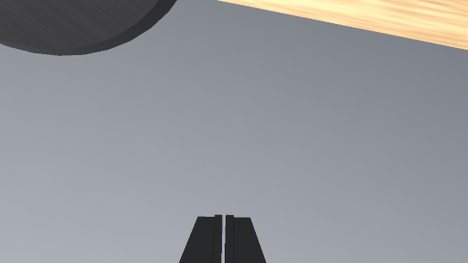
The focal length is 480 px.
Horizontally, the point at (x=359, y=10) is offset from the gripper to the right.
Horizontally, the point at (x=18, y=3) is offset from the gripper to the left.
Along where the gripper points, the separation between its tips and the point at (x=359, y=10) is 12 centimetres.
